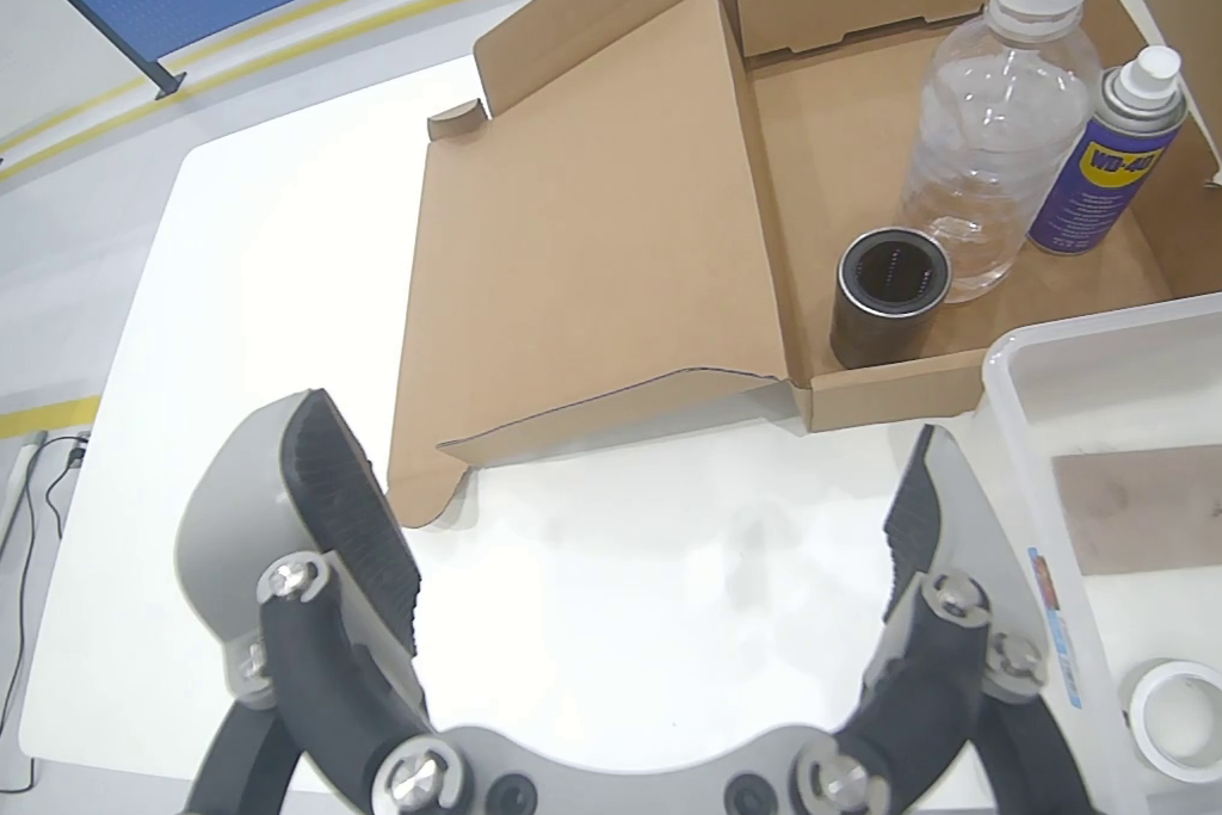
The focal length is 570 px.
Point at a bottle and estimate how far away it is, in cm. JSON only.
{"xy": [1010, 82], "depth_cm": 20.4}
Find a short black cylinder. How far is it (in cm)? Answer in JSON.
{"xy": [894, 275], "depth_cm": 28.4}
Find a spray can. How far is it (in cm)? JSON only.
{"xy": [1137, 112], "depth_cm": 23.3}
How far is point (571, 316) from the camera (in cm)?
35.1
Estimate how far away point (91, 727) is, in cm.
38.0
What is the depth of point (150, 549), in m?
0.423
